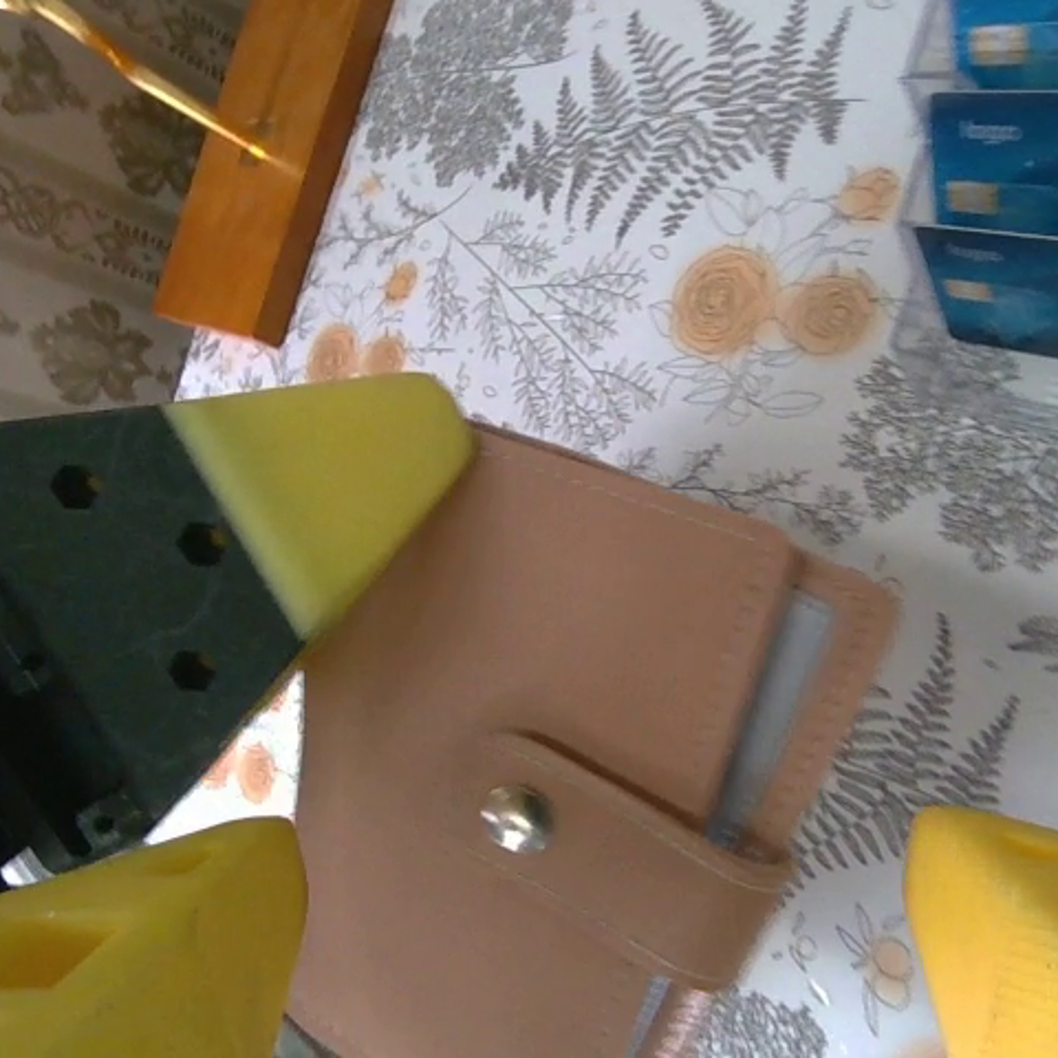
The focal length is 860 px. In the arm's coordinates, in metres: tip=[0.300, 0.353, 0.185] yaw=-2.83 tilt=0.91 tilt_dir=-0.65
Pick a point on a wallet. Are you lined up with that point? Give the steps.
Wallet: at (580, 710)
Going straight down, the gripper lands at: (732, 836)
Offset right in the image ≈ -0.019 m
Offset up in the image ≈ 0.018 m
Image right, in the arm's axes = (cos(yaw), sin(yaw)) = (cos(-2.83), sin(-2.83)) = (-0.952, -0.307)
Image up, in the arm's axes = (-sin(yaw), cos(yaw)) = (0.307, -0.952)
Move = offset right × image right + offset up × image up = -0.019 × (-0.952, -0.307) + 0.018 × (0.307, -0.952) = (0.024, -0.011) m
New position = tip + move = (0.300, 0.353) + (0.024, -0.011) = (0.324, 0.342) m
Length of the move = √(0.024² + (-0.011)²) = 0.026 m
Lined up (within 0.02 m)? 0.026 ≥ 0.02, so no
